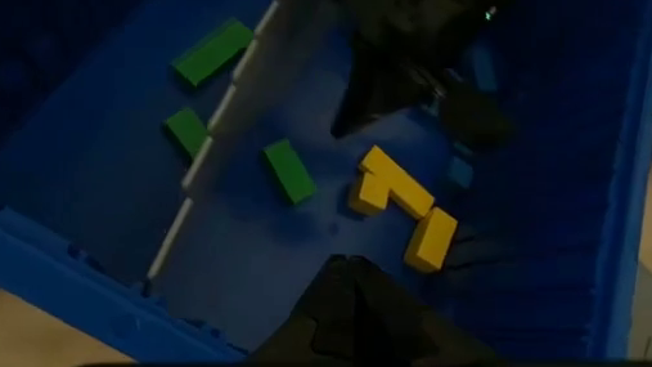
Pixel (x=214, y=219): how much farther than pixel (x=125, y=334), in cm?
22.6
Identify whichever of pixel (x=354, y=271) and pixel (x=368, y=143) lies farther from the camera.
pixel (x=368, y=143)
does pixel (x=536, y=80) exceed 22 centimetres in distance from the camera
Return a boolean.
true
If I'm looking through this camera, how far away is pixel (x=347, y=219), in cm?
42.3
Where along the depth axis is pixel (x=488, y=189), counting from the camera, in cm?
43.0
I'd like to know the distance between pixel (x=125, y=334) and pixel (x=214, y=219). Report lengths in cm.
22.8
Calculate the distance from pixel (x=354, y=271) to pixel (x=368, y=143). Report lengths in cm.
37.5
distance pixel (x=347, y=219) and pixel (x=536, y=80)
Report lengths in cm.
25.6
